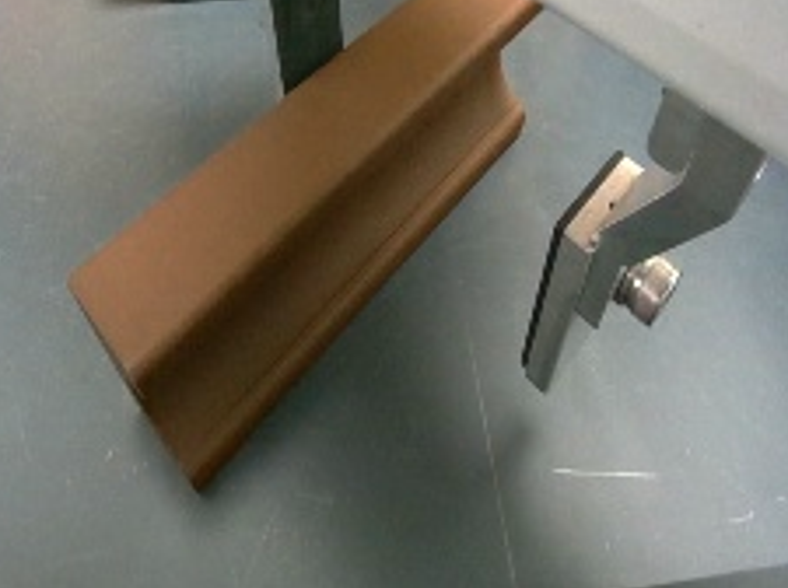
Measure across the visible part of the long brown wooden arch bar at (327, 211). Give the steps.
Actual size ≈ 5.7 cm
Edge pixels: (241, 134), (393, 269)
Apparent size = √((393 − 241)² + (269 − 134)²) = 203 px
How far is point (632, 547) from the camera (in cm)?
14.4
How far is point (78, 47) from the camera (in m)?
0.225
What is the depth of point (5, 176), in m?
0.194
